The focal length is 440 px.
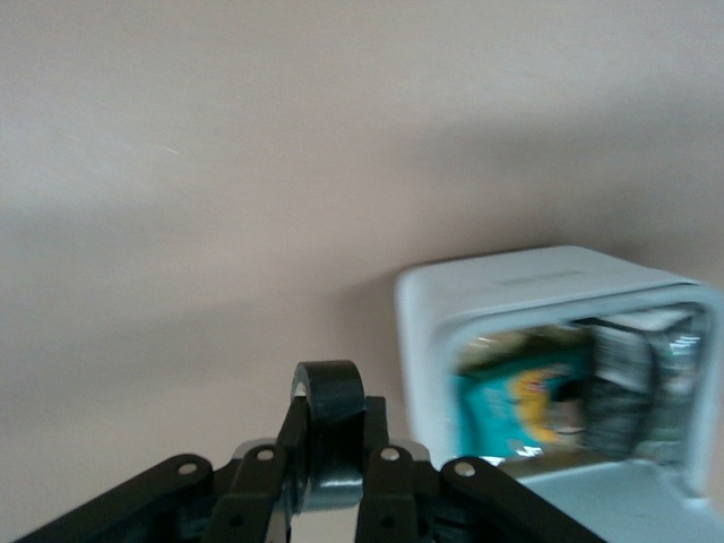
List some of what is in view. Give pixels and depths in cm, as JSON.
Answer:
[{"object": "tape roll", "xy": [330, 436], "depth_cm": 14.3}]

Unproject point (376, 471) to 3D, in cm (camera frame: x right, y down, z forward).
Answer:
(0.3, 4.9, 11.0)

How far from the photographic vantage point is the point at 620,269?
242mm

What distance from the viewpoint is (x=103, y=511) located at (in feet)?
0.308

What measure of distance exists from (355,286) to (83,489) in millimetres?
265

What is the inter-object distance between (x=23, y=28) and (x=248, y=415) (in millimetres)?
283

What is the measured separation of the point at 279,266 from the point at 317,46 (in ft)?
0.467

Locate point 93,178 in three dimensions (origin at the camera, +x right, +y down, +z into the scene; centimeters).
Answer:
(-17.3, -6.2, 27.6)

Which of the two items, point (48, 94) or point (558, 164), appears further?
point (558, 164)

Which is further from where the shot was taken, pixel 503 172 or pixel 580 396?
pixel 503 172

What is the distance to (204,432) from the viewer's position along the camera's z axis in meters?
0.334

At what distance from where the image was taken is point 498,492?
0.331 ft

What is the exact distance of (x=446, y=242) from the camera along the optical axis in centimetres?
31.3

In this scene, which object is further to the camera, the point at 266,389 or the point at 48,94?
the point at 266,389

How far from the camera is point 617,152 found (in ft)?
1.008

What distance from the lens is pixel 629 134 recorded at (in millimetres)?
305

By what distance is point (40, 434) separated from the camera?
0.320m

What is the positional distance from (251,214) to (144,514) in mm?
220
